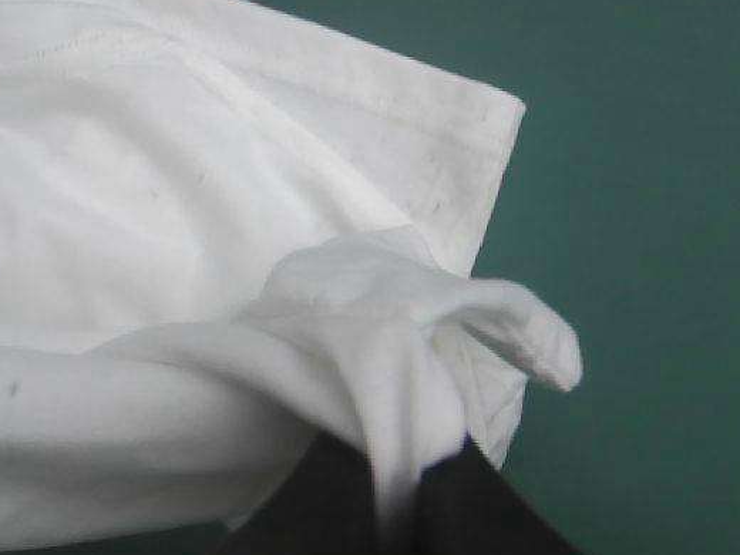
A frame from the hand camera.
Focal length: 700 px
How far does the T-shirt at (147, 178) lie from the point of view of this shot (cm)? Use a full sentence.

Looking through the camera, the T-shirt at (147, 178) is about 22.7 centimetres away.

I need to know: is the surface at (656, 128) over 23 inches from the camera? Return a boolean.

false

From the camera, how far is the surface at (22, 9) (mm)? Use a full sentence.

The surface at (22, 9) is at a depth of 230 millimetres.

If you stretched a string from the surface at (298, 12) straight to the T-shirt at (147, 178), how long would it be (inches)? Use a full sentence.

Between the surface at (298, 12) and the T-shirt at (147, 178), the distance is 3.1 inches.

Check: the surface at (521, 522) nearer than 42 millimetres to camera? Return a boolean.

false

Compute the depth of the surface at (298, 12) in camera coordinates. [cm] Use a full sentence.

The camera is separated from the surface at (298, 12) by 24.7 centimetres.

